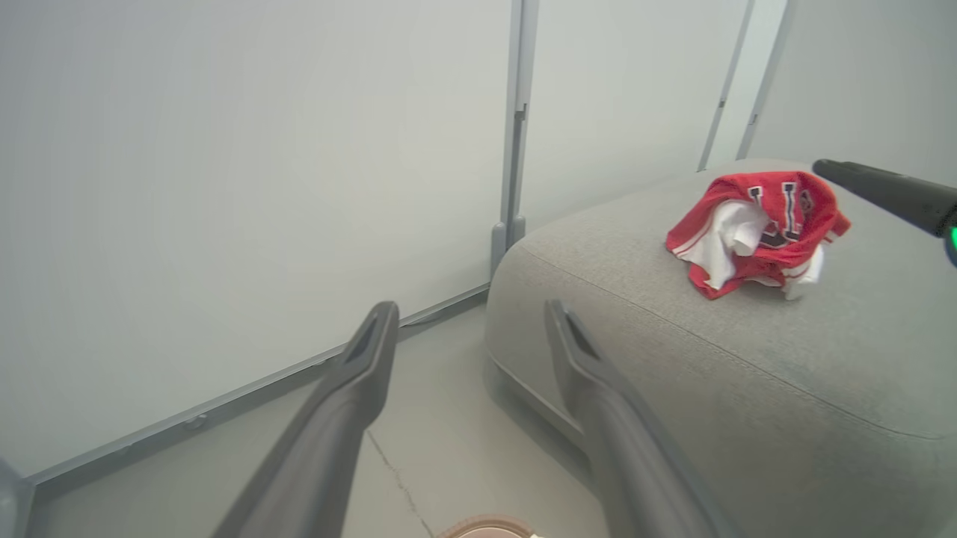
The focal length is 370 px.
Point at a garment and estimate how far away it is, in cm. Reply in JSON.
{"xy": [752, 230], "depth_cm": 39.7}
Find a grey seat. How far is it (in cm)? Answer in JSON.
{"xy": [798, 389], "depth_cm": 32.9}
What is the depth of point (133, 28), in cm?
38.1
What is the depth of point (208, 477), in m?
0.589
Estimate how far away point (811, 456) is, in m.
0.318
